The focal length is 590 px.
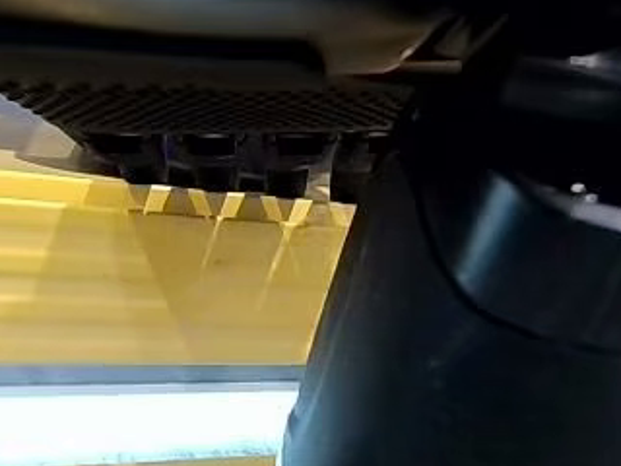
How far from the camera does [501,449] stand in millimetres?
66

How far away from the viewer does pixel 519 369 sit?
6.4 centimetres

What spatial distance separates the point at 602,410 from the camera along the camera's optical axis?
64mm

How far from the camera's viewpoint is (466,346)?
64mm

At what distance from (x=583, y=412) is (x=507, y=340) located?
0.44 inches

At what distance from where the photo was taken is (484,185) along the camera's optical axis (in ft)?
0.197

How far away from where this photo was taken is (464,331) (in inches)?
2.51

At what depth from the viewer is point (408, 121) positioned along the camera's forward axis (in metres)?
0.071

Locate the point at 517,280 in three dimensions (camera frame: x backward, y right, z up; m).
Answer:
(-0.060, 0.020, -0.005)

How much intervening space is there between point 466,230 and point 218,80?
3.2 centimetres

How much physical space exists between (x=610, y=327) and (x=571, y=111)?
0.021 metres

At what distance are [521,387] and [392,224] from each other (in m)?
0.022

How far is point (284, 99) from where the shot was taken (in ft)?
0.247

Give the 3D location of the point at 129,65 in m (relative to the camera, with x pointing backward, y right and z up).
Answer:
(-0.061, -0.019, 0.018)

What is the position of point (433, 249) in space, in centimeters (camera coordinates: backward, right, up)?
(-6.5, 1.3, -0.2)

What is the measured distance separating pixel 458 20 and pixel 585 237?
2.4 centimetres

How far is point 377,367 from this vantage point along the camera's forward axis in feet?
0.230
